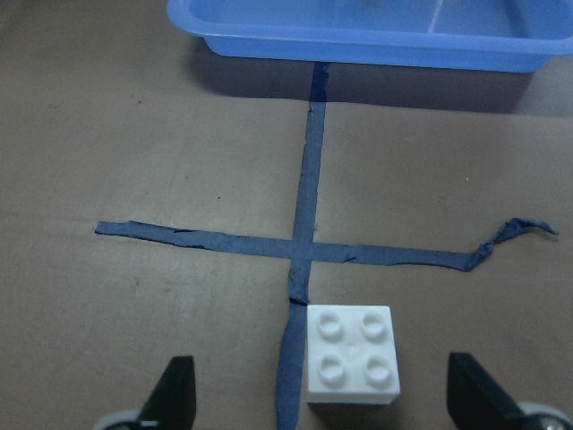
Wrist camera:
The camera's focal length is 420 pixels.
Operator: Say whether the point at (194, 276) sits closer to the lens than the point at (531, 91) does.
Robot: Yes
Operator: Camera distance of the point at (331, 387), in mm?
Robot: ~144 millimeters
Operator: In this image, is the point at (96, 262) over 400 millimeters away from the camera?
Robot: No
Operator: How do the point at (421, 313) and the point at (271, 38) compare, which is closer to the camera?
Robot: The point at (421, 313)
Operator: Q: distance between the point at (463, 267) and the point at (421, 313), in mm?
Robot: ~32 millimeters
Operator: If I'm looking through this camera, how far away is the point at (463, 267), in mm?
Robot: ~192 millimeters
